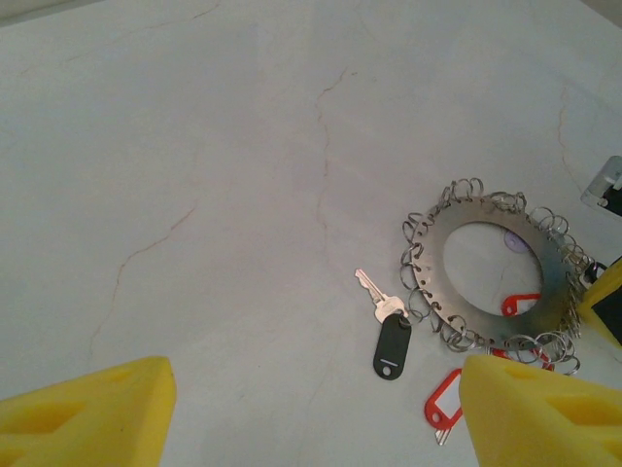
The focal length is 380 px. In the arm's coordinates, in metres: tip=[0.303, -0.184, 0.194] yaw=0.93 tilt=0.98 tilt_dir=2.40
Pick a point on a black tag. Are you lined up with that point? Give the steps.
Black tag: at (392, 347)
Spot straight below the gripper: (278, 422)
Offset right in the picture ≈ 0.080 m
Offset up in the picture ≈ 0.050 m
Picture right, in the arm's axes = (cos(yaw), sin(yaw)) = (cos(0.93), sin(0.93)) = (0.598, 0.802)
Picture up, in the arm's axes = (-sin(yaw), cos(yaw)) = (-0.802, 0.598)
Move = offset right × picture right + offset up × picture up = 0.080 × (0.598, 0.802) + 0.050 × (-0.802, 0.598) = (0.008, 0.094) m
Target = tip + move = (0.303, -0.184) + (0.008, 0.094) = (0.311, -0.090) m
Distance to move = √(0.008² + 0.094²) = 0.094 m
Lined up (within 0.02 m)? 0.094 ≥ 0.02, so no
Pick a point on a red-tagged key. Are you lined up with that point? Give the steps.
Red-tagged key: at (441, 398)
Spot straight below the gripper: (278, 422)
Offset right in the picture ≈ 0.114 m
Offset up in the picture ≈ 0.016 m
Picture right, in the arm's axes = (cos(yaw), sin(yaw)) = (cos(0.93), sin(0.93)) = (0.598, 0.802)
Picture up, in the arm's axes = (-sin(yaw), cos(yaw)) = (-0.802, 0.598)
Move = offset right × picture right + offset up × picture up = 0.114 × (0.598, 0.802) + 0.016 × (-0.802, 0.598) = (0.055, 0.101) m
Target = tip + move = (0.303, -0.184) + (0.055, 0.101) = (0.358, -0.083) m
Distance to move = √(0.055² + 0.101²) = 0.115 m
Lined up (within 0.02 m)? 0.115 ≥ 0.02, so no
